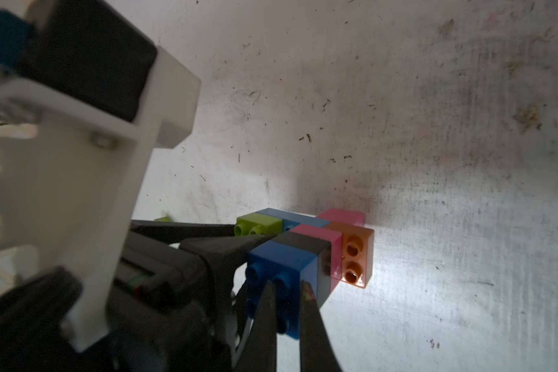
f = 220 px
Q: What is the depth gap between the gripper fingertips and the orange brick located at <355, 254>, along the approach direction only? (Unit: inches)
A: Along the tool axis, the orange brick located at <355, 254> sits beyond the tool tip by 1.7 inches.
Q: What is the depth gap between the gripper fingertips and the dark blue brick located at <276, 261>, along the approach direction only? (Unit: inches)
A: Along the tool axis, the dark blue brick located at <276, 261> sits beyond the tool tip by 0.3 inches.
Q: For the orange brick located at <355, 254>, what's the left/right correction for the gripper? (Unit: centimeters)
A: The TCP must translate sideways to align with the orange brick located at <355, 254>, by 4.2 centimeters right.
